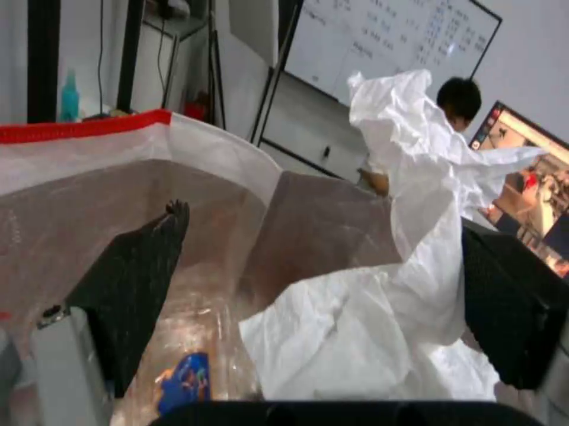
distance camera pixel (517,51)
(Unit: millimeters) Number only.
2466

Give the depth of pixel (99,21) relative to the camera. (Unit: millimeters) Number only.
941

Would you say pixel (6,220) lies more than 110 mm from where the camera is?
yes

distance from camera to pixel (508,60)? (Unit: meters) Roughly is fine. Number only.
2.49

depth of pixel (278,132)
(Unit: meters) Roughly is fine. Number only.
2.88

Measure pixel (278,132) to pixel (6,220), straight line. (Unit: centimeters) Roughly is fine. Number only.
281

